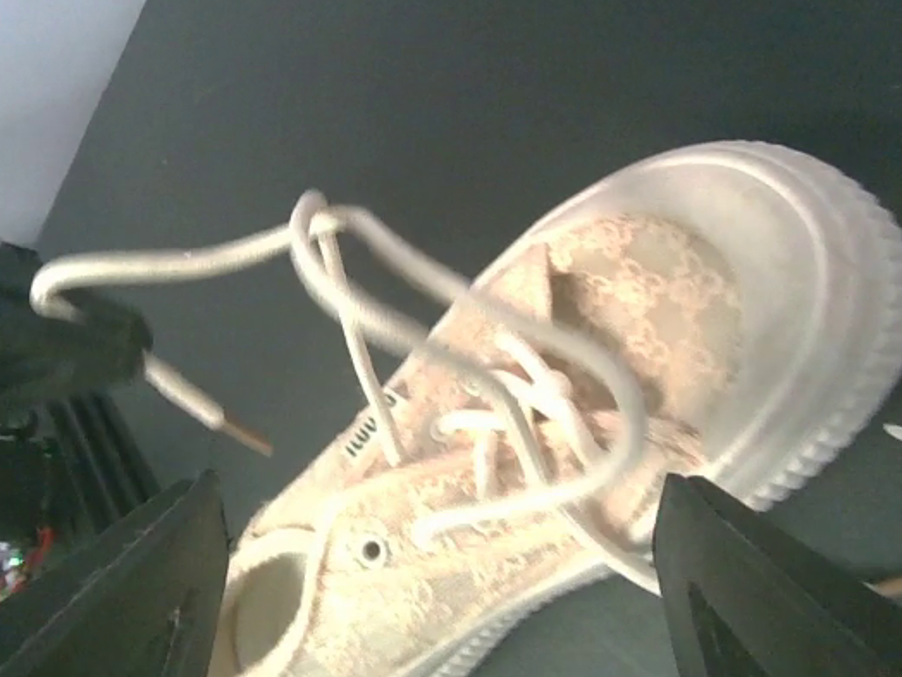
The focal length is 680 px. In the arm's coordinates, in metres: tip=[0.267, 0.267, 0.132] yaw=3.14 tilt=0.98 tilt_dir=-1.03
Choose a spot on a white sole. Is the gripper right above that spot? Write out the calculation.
White sole: pixel (863, 231)
Spot straight below the gripper: (647, 513)
Error right in the image ≈ 0.052 m
Error up in the image ≈ 0.058 m
Image right, in the arm's axes = (cos(yaw), sin(yaw)) = (cos(3.14), sin(3.14)) = (-1.000, 0.002)
Image up, in the arm's axes = (-sin(yaw), cos(yaw)) = (-0.002, -1.000)
Move = error right · image right + error up · image up = 0.052 · (-1.000, 0.002) + 0.058 · (-0.002, -1.000) = (-0.052, -0.058) m
Goal = tip + move = (0.267, 0.267) + (-0.052, -0.058) = (0.215, 0.209) m
Length of the move = √((-0.052)² + (-0.058)²) = 0.078 m
Lined up (within 0.02 m)? 0.078 ≥ 0.02, so no
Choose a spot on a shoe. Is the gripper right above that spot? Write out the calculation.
Shoe: pixel (710, 317)
Spot straight below the gripper: (647, 513)
Error right in the image ≈ 0.019 m
Error up in the image ≈ 0.043 m
Image right, in the arm's axes = (cos(yaw), sin(yaw)) = (cos(3.14), sin(3.14)) = (-1.000, 0.002)
Image up, in the arm's axes = (-sin(yaw), cos(yaw)) = (-0.002, -1.000)
Move = error right · image right + error up · image up = 0.019 · (-1.000, 0.002) + 0.043 · (-0.002, -1.000) = (-0.019, -0.043) m
Goal = tip + move = (0.267, 0.267) + (-0.019, -0.043) = (0.248, 0.224) m
Length of the move = √((-0.019)² + (-0.043)²) = 0.047 m
Lined up (within 0.02 m)? 0.047 ≥ 0.02, so no
